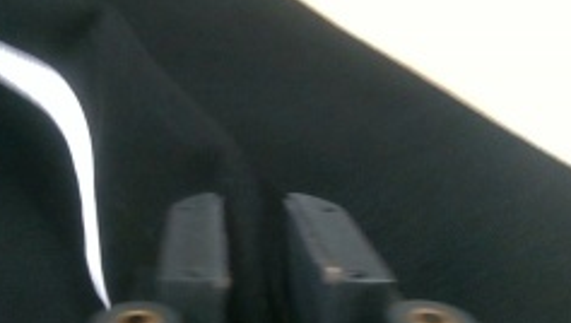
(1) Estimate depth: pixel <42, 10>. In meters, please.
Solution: That's 0.191 meters.
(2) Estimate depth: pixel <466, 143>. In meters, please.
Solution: That's 0.213 meters.
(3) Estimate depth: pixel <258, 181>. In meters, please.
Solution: That's 0.188 meters.
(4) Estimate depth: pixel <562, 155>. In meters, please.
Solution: That's 0.217 meters.
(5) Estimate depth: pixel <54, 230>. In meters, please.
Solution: That's 0.168 meters.
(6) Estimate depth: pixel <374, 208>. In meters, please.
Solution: That's 0.187 meters.
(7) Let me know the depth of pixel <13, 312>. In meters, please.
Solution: The depth is 0.147 meters.
